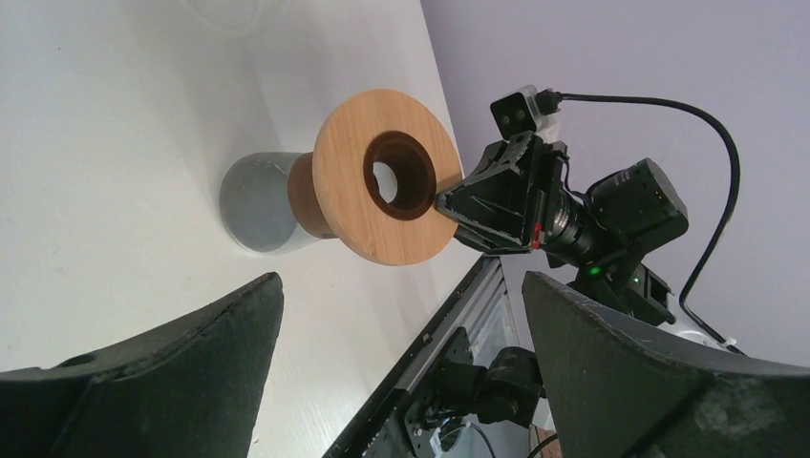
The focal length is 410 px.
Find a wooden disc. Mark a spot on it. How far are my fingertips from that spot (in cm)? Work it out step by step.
Where the fingertips would meet: pixel (402, 280), depth ≈ 14.9 cm
Wooden disc: pixel (383, 129), depth ≈ 27.2 cm
Forward = object depth - fingertip depth = 27.2 - 14.9 = 12.3 cm
Right of the fingertips ≈ -1.4 cm
Down from the fingertips ≈ -8.5 cm
Straight-line distance = √(forward² + right² + down²) = √(12.3² + (-1.4)² + (-8.5)²) = 15.0 cm
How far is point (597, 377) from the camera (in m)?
0.09
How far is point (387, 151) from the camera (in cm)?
28.4
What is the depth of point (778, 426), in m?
0.05
